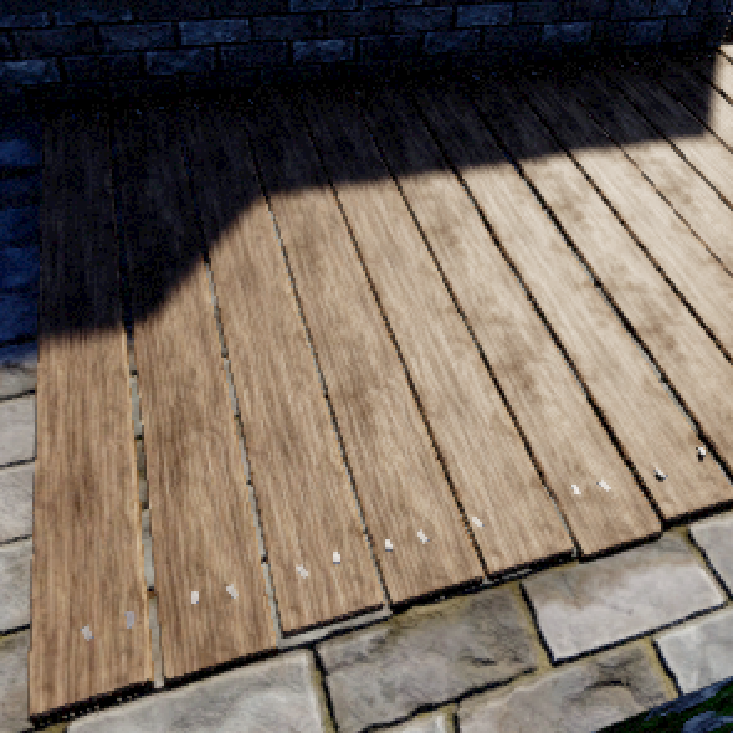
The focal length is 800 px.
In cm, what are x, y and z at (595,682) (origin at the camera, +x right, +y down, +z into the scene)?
(67, 88, 235)

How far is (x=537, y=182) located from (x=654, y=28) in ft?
5.88

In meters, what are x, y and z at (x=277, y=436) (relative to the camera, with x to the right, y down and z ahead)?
(-0.28, 0.22, 2.83)

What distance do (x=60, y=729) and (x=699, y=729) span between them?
1.93 m

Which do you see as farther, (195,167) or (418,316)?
(195,167)

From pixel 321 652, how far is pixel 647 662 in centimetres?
94

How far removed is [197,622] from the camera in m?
2.42

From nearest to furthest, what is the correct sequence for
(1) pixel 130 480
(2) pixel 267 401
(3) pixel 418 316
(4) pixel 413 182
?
(1) pixel 130 480 < (2) pixel 267 401 < (3) pixel 418 316 < (4) pixel 413 182

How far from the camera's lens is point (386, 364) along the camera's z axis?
3040mm

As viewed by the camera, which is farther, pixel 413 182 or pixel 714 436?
pixel 413 182

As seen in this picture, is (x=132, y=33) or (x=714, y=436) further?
(x=132, y=33)

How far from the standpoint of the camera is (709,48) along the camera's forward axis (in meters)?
4.88

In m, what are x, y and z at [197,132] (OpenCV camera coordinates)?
(-0.83, -1.20, 4.02)

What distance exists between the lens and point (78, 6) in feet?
12.5

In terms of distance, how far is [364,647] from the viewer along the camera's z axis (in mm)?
2421

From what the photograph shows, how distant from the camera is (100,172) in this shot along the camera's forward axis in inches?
149

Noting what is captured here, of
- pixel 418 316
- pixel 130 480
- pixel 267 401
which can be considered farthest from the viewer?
pixel 418 316

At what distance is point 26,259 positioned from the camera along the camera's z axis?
3.42 m

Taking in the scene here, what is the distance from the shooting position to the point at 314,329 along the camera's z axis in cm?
315

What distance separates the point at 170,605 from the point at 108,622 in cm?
16

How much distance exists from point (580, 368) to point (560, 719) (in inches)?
48.9

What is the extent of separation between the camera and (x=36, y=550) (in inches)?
101

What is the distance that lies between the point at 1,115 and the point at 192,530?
2673mm
